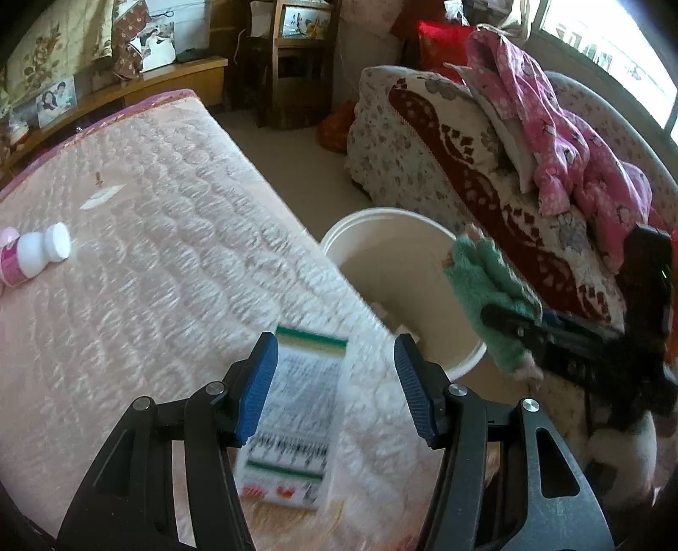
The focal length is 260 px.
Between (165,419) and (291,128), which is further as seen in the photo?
(291,128)

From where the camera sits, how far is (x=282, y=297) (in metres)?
0.188

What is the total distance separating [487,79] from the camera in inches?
16.30

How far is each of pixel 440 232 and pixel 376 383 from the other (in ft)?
1.008

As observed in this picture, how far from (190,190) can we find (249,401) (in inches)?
9.65

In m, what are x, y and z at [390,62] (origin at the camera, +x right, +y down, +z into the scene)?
(0.315, -1.231, 1.101)

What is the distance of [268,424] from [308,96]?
1.419 meters

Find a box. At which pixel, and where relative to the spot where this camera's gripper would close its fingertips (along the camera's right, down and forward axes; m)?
(296,407), offset (-0.024, 0.045, 0.015)

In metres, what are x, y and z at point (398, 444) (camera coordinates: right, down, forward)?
(0.040, 0.107, 0.139)

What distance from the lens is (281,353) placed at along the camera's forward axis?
164mm

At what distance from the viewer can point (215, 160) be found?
27.2 cm

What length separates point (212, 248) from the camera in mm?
201

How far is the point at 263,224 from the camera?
0.222 metres

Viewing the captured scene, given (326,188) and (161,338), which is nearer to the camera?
(161,338)

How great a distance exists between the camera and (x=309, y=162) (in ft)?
3.478

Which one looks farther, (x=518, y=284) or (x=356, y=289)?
(x=356, y=289)

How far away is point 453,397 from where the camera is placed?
7.2 centimetres

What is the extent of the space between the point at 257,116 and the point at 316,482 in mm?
1549
